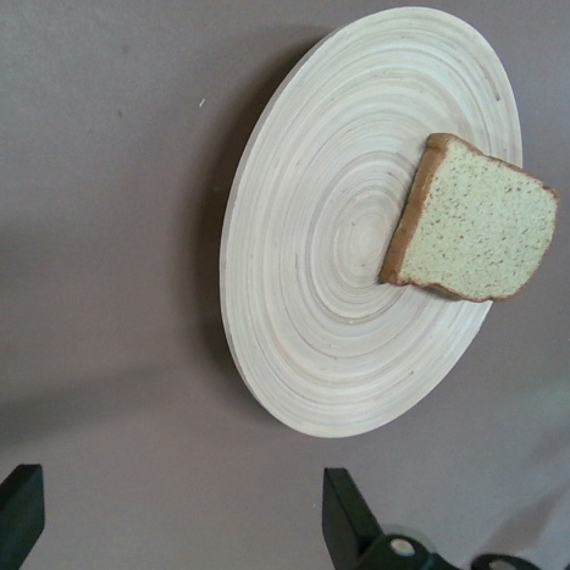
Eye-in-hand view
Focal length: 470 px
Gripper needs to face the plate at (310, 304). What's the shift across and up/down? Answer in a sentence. In the wrist camera view, aligning the jaws with the plate at (310, 304) takes a move of 7.9 centimetres to the right and 4.2 centimetres up.
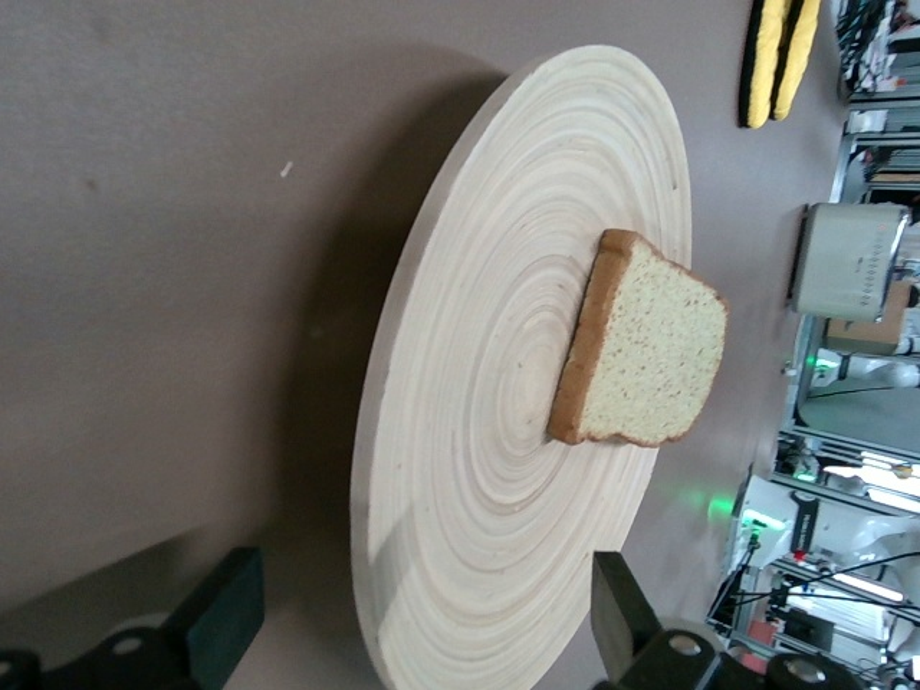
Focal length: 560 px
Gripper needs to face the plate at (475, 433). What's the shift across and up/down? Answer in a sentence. In the wrist camera view, aligning the jaws with the plate at (475, 433) takes a move of 1.5 centimetres to the right and 2.0 centimetres up.
